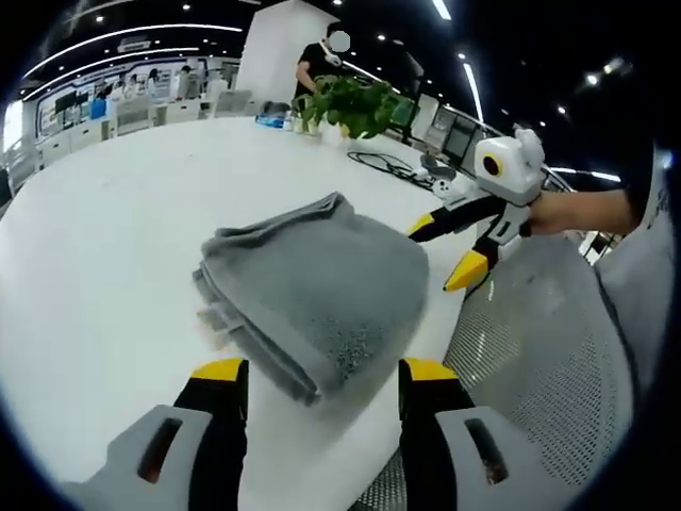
Looking at this photo, what's the depth of point (265,81) (cm)? Return JSON.
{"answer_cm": 230.0}

distance from camera to point (256,349) (cm)? Return JSON.
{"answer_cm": 15.5}

Tell me which of point (443,216) and point (181,398) sits nearer to the lens. Return JSON.
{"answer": "point (181,398)"}

Find the depth of point (419,195). Report lengths in cm. Return JSON.
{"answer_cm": 56.3}

Taking depth into account, what's the distance between point (256,349) and point (181,398) (cm)? Return JSON.
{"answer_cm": 9.6}

Of point (296,99) and point (428,159), which sits deeper in the scene? Return JSON.
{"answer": "point (428,159)"}

Point (443,216) to point (419,195), how far (cm)? Return JSON.
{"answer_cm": 36.0}

